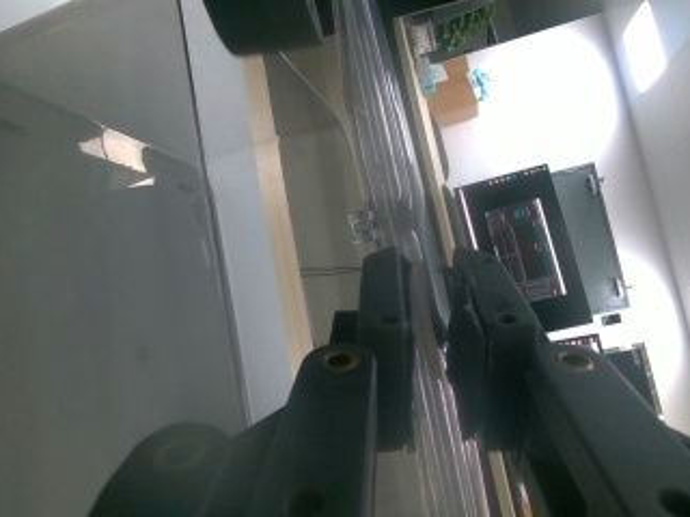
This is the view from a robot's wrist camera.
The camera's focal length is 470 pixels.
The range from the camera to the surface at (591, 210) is 12.6ft.
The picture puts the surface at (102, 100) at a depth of 0.7ft.
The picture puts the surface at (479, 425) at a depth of 0.3ft.
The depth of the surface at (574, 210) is 12.6ft.
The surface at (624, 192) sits 12.7ft from the camera.
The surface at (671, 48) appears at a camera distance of 10.6ft.
